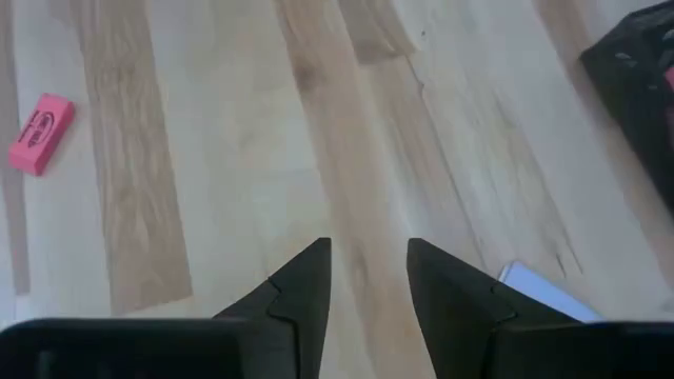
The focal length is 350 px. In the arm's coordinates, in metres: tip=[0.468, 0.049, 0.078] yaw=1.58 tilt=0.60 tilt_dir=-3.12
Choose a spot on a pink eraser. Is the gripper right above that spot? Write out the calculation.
Pink eraser: at (32, 151)
Spot straight below the gripper: (358, 260)
Offset right in the picture ≈ -0.196 m
Offset up in the picture ≈ 0.065 m
Picture right, in the arm's axes = (cos(yaw), sin(yaw)) = (cos(1.58), sin(1.58)) = (-0.009, 1.000)
Picture up, in the arm's axes = (-sin(yaw), cos(yaw)) = (-1.000, -0.009)
Move = offset right * picture right + offset up * picture up = -0.196 * (-0.009, 1.000) + 0.065 * (-1.000, -0.009) = (-0.063, -0.197) m
Target = tip + move = (0.468, 0.049) + (-0.063, -0.197) = (0.405, -0.148) m
Length of the move = sqrt((-0.063)^2 + (-0.197)^2) = 0.207 m
Lined up (within 0.02 m)? 0.207 >= 0.02, so no
